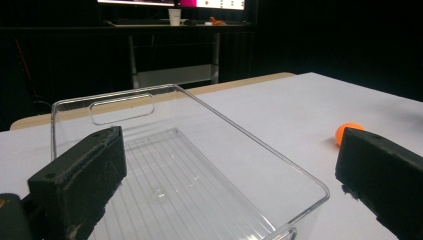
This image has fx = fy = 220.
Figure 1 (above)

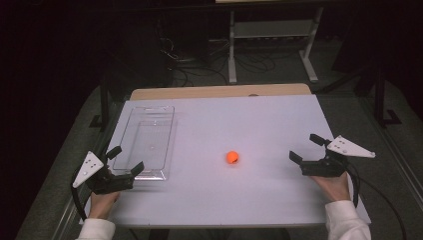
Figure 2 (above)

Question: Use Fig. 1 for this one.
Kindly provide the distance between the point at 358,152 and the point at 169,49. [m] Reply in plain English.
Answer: Estimated: 1.949 m.

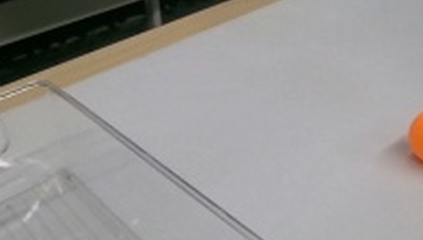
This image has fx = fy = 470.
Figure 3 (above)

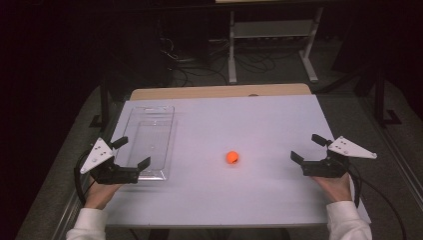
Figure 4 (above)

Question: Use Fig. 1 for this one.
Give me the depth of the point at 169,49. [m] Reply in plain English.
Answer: It's 1.873 m away.

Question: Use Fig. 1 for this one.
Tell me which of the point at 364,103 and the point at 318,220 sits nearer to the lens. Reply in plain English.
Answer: It looks like the point at 318,220 is nearer.

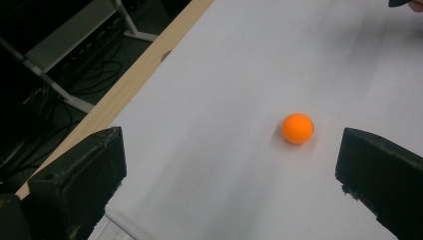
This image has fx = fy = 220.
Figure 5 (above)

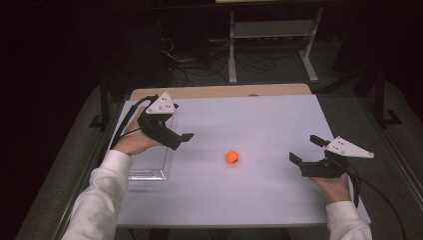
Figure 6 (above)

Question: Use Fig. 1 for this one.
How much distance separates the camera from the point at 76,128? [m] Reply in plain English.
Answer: Somewhere near 0.288 m.

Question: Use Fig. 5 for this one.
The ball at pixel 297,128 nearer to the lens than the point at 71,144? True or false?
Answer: True.

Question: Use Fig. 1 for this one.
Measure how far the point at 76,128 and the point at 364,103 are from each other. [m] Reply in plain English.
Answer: Straight line: 0.594 m.

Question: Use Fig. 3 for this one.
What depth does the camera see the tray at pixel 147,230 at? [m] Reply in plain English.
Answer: It's about 0.302 m away.

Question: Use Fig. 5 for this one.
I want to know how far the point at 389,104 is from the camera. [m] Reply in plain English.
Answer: It's 0.301 m away.

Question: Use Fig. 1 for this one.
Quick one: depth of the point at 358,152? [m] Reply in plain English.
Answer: That's 0.071 m.

